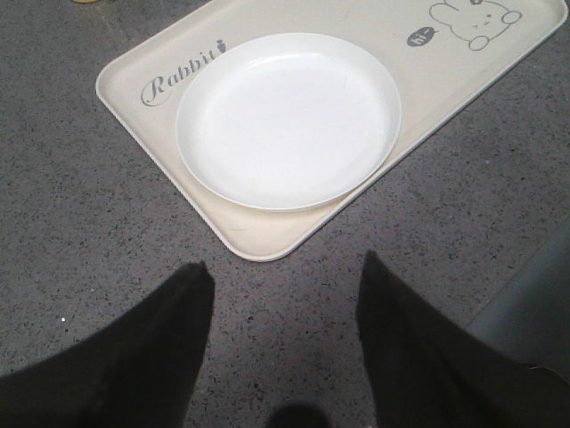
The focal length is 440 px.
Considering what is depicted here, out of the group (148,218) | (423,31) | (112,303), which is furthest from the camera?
(423,31)

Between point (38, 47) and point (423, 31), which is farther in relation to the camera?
point (38, 47)

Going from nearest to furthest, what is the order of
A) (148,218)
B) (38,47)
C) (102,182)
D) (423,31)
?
1. (148,218)
2. (102,182)
3. (423,31)
4. (38,47)

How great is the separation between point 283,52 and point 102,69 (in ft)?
0.563

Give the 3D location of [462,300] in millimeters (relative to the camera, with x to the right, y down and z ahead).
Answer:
(114, 69, 283)

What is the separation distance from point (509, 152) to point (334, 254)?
0.157m

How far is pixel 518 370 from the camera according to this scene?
7.2 cm

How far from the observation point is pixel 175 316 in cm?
9.3

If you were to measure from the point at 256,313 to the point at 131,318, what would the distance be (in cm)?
21.7

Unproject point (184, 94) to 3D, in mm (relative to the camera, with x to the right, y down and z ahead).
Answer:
(-87, -86, 377)

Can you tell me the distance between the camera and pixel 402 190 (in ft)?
1.081

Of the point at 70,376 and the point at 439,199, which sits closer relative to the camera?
the point at 70,376

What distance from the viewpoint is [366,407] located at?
0.258 metres

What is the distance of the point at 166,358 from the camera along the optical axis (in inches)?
3.46

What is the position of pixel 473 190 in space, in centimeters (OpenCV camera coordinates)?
(13.8, -0.3, 32.3)

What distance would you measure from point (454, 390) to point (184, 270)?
6.8 cm

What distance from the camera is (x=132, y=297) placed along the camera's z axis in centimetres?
31.1

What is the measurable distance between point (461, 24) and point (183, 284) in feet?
1.319

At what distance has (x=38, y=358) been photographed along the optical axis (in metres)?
0.295

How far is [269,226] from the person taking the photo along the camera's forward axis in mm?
325

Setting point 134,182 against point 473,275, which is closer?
point 473,275

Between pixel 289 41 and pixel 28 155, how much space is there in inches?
10.10

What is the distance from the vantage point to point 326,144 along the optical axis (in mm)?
355
